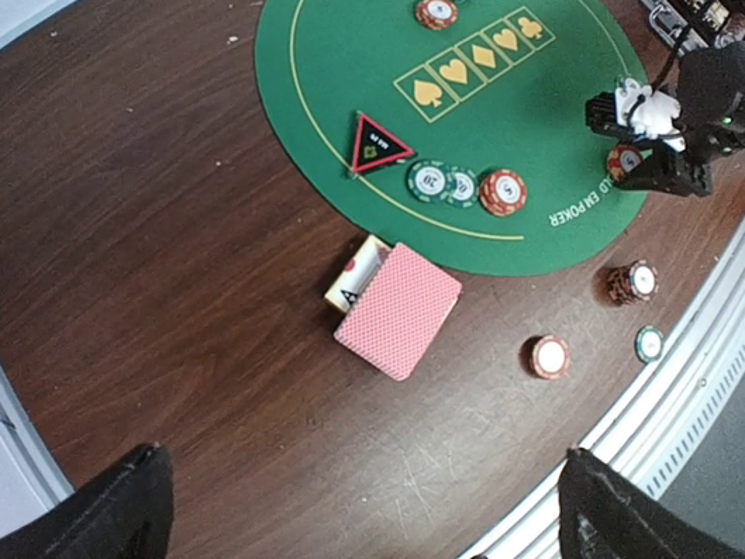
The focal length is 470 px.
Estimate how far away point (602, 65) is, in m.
0.512
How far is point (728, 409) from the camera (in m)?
0.413
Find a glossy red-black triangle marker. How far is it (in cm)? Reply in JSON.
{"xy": [378, 147], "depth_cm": 42.3}
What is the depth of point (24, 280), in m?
0.356
